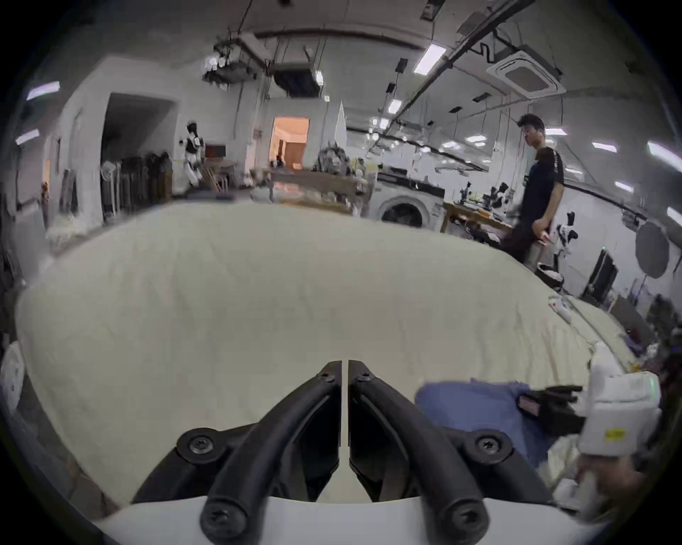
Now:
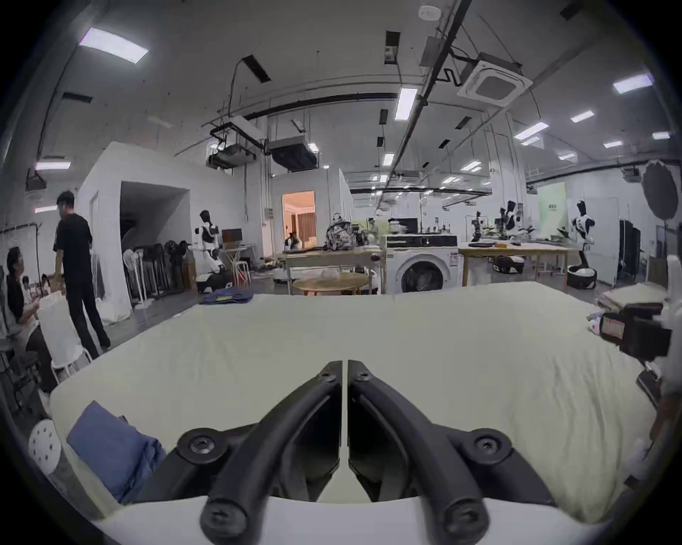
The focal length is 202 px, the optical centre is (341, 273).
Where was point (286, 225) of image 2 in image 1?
[272, 148]
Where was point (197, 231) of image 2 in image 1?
[181, 143]
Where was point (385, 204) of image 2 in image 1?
[378, 149]
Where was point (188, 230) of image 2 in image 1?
[171, 142]
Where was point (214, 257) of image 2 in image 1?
[194, 169]
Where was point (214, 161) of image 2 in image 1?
[211, 76]
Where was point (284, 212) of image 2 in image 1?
[273, 135]
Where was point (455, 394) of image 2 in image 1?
[431, 300]
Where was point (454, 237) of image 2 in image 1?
[442, 191]
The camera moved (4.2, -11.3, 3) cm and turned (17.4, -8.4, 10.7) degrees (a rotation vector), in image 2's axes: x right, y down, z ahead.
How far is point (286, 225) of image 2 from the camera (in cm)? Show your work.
In image 1: (272, 148)
Lens distortion: too large to triangulate
Estimated depth: about 675.8 cm
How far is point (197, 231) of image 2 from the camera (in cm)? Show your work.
In image 1: (181, 143)
Lens distortion: too large to triangulate
Estimated depth: about 298.7 cm
